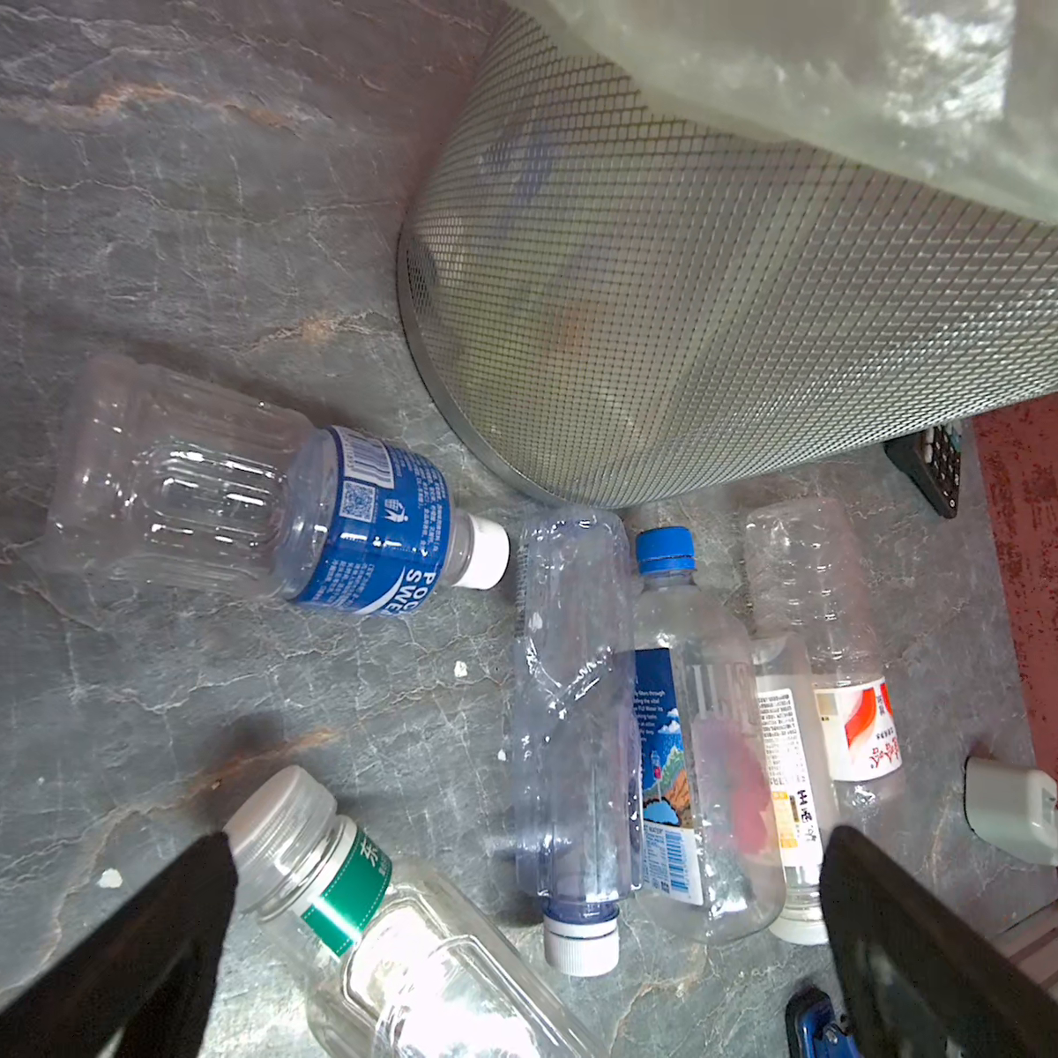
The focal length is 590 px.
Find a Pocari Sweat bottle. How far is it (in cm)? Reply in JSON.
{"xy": [207, 494], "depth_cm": 17.3}
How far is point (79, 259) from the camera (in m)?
0.226
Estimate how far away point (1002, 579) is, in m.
0.688
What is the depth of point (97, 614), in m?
0.209
